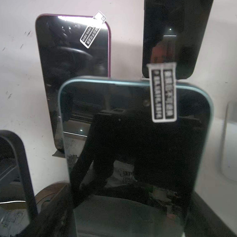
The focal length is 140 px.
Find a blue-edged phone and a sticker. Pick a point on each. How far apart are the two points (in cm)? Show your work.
Blue-edged phone: at (123, 99), depth: about 6.5 cm
Sticker: at (163, 93), depth: about 6.0 cm
Gap across the image: about 1.7 cm
Depth gap = 6.5 - 6.0 = 0.5 cm
Straight-line distance = sqrt(gap across the image^2 + depth gap^2) = sqrt(1.7^2 + 0.5^2) = 1.8 cm
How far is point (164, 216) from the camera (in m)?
0.081
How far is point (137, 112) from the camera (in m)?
0.066
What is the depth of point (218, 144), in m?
0.206
